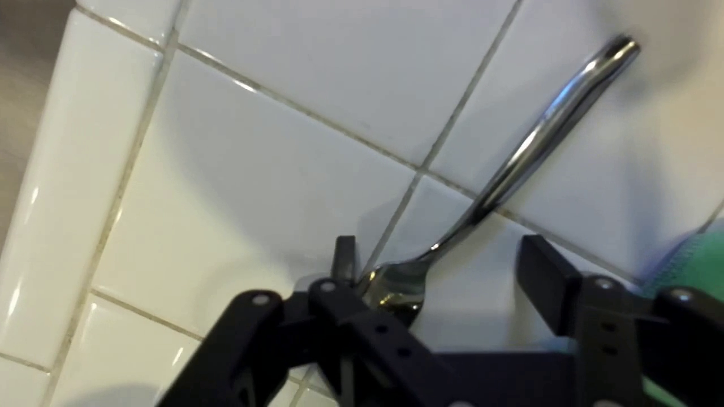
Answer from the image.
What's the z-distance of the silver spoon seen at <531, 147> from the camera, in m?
About 0.163 m from the camera.
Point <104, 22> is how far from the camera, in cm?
The depth is 15.3 cm.
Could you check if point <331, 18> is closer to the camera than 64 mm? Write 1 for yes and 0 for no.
0
